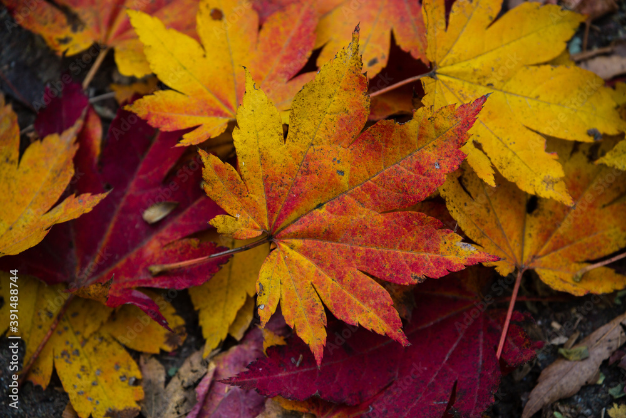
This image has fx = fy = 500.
### Is the yellow maple leaf near [340, 199] less than 9 inches out from the lens?
yes

### Quick one: depth of point [514, 134]?
The depth is 7 inches.

### Find the distance between point [67, 333] and the yellow maple leaf near [340, 199].
Looks like 5 inches.

### What's the depth to point [54, 309]?
Maybe 7 inches.

### Along the viewing direction, how far away is point [191, 114]?
About 7 inches.

### what is distance of point [67, 333] to the camera
7 inches, roughly.

